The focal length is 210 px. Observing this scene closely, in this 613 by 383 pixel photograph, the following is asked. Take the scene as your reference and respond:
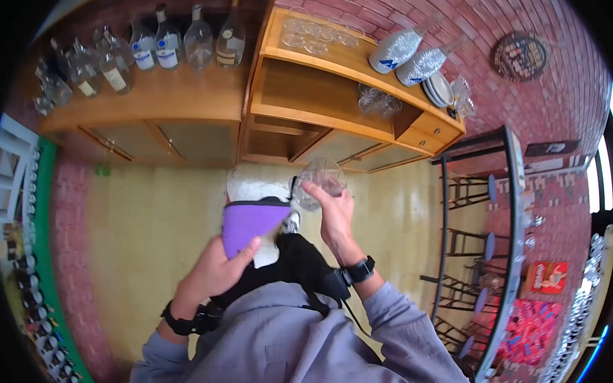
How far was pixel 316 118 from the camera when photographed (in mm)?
688

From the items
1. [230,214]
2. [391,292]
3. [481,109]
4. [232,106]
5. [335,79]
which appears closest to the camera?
[230,214]

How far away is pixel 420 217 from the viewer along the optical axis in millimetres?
1786

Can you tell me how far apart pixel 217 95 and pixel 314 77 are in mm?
348

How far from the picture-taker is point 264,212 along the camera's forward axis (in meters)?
0.295

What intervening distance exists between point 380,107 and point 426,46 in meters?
0.333

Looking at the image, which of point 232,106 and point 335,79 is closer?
point 232,106

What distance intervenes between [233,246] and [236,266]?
2.6cm

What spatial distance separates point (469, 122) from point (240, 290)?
1.458 metres

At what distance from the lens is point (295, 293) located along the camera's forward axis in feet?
1.260

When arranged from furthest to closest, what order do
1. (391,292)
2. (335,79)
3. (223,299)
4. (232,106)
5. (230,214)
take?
1. (335,79)
2. (232,106)
3. (223,299)
4. (391,292)
5. (230,214)

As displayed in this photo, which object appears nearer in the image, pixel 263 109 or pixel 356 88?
pixel 263 109

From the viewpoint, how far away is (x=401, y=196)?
5.653ft

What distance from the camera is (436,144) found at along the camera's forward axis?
84.6 cm

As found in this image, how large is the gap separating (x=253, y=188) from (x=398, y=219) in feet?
3.943

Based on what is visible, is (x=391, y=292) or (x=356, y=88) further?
(x=356, y=88)

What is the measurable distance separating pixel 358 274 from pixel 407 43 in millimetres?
594

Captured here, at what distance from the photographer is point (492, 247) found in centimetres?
135.3

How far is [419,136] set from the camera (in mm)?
801

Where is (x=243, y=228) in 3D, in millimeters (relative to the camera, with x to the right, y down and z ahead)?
(-83, 48, 264)

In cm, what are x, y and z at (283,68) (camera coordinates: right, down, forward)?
(-8.5, -44.2, 66.4)

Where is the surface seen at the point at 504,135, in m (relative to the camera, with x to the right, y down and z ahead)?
(1.413, -0.429, 0.965)

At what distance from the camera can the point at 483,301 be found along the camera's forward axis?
137.5 cm
